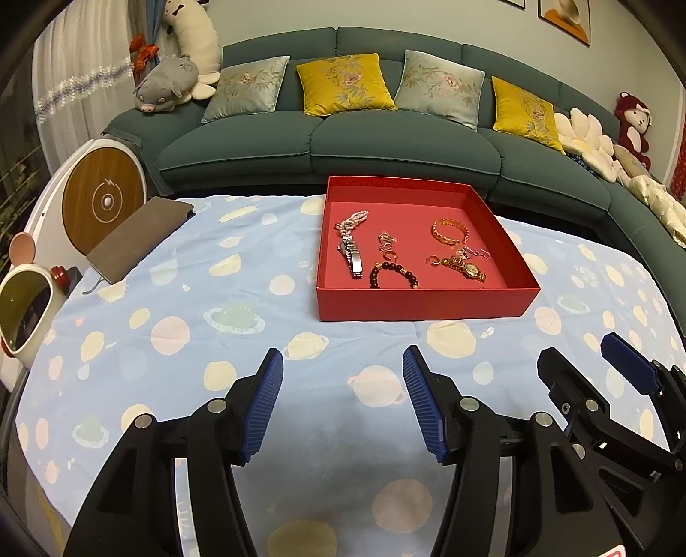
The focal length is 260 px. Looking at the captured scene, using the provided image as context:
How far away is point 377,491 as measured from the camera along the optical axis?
0.16m

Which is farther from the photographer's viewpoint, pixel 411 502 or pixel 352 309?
pixel 352 309

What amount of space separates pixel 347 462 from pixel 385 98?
1314mm

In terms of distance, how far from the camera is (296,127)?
2.838 feet

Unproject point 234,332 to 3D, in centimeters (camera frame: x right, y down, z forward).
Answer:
(-11.3, 4.6, 25.5)

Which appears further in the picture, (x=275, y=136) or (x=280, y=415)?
(x=275, y=136)

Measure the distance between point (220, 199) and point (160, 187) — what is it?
868mm

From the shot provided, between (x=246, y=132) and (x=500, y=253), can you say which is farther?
(x=246, y=132)

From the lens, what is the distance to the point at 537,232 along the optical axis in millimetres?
393

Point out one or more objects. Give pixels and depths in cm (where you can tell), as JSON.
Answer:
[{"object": "red tray", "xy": [424, 305], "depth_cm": 24.8}, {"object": "green sofa", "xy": [386, 145], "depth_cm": 80.9}, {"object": "pearl strand", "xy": [352, 220]}, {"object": "dark bead bracelet", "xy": [392, 273]}, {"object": "silver watch", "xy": [352, 254], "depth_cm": 31.3}, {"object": "gold watch", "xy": [464, 266], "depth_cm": 31.2}]

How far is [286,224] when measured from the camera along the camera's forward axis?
0.38m

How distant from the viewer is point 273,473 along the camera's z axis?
0.17 meters

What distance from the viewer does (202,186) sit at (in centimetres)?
98.0

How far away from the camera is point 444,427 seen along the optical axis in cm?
6.9

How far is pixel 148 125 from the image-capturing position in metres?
0.77

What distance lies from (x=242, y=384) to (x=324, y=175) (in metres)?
0.96

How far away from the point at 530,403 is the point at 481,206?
29.2 centimetres

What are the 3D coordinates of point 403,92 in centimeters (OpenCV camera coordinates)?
(28.2, -93.8, 100.1)
